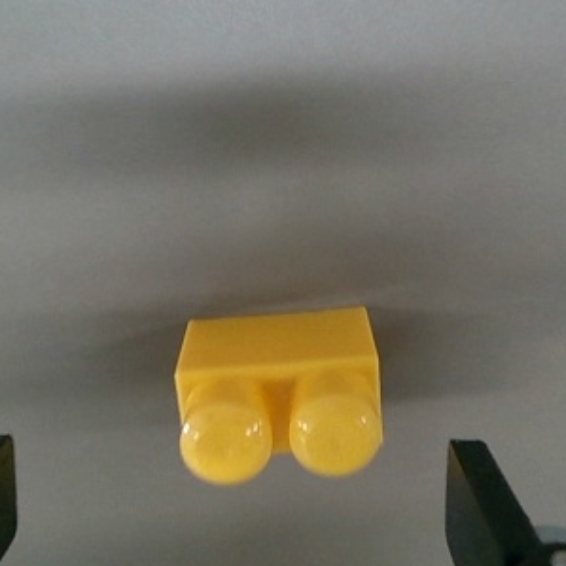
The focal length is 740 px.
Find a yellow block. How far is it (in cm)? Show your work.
Pixel: (267, 383)
Endpoints: (179, 405), (379, 389)
Apparent size = √((379 − 179)² + (405 − 389)²) = 201 px
Actual size ≈ 6.0 cm
Depth = focal length × actual size ÷ apparent size = 740 × 6.0 ÷ 201 = 22.1 cm
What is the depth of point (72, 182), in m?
0.243
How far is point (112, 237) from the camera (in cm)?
24.8
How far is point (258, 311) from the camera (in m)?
0.256
